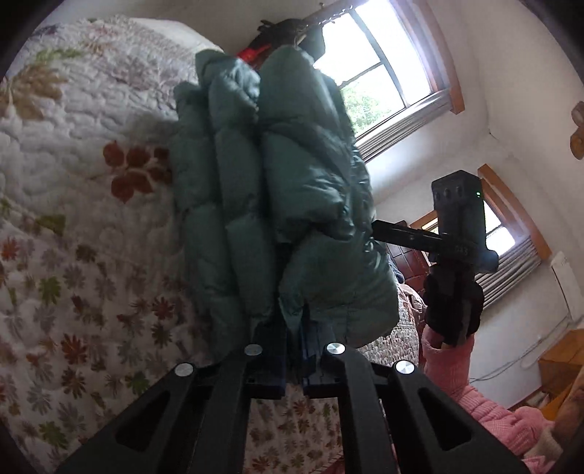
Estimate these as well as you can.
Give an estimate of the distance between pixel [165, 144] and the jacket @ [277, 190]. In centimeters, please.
Approx. 14.4 cm

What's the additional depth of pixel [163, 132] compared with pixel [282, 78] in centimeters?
Approx. 6.5 cm

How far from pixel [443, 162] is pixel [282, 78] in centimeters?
Approx. 347.6 cm

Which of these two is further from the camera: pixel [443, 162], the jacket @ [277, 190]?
Pixel [443, 162]

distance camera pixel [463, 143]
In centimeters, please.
Approx. 223.5 cm

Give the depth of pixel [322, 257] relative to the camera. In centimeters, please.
Approx. 11.1 cm

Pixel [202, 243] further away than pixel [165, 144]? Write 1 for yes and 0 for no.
0

